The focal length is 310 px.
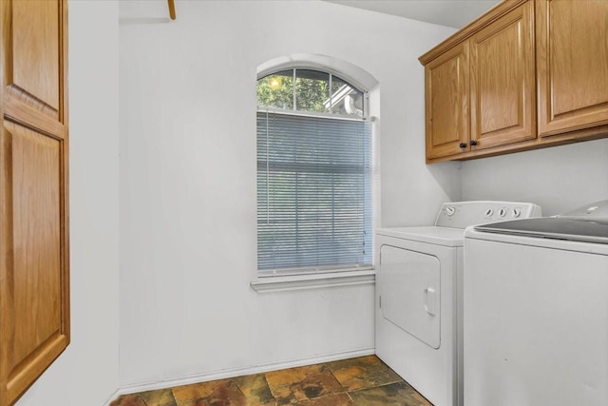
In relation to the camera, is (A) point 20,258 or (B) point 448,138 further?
(B) point 448,138

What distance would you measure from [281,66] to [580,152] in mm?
1912

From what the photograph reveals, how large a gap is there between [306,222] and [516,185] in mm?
1437

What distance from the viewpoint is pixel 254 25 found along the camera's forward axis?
2039 millimetres

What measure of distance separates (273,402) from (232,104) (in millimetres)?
1775

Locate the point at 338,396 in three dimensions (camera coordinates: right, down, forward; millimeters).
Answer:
(198, 1106, 1795)

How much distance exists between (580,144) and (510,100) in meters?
0.47

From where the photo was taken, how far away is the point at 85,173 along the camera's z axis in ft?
4.78

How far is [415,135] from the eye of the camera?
2422mm

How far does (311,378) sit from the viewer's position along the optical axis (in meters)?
1.98

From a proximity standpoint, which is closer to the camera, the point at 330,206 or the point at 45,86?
the point at 45,86

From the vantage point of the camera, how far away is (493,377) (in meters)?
1.31

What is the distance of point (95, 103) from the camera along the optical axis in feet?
5.11

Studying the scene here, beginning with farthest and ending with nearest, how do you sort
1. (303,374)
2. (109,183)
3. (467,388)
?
1. (303,374)
2. (109,183)
3. (467,388)

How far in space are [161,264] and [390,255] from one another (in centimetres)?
145

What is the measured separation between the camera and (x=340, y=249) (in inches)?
93.2

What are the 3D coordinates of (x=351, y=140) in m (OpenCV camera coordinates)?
(0.36, -0.47, 2.38)

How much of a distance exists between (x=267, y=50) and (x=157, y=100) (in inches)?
30.3

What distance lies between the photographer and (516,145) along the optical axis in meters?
1.75

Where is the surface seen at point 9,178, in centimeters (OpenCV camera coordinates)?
(-73, -6, 78)

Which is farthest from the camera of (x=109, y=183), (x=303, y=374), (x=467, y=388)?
(x=303, y=374)

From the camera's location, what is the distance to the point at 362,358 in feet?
7.32
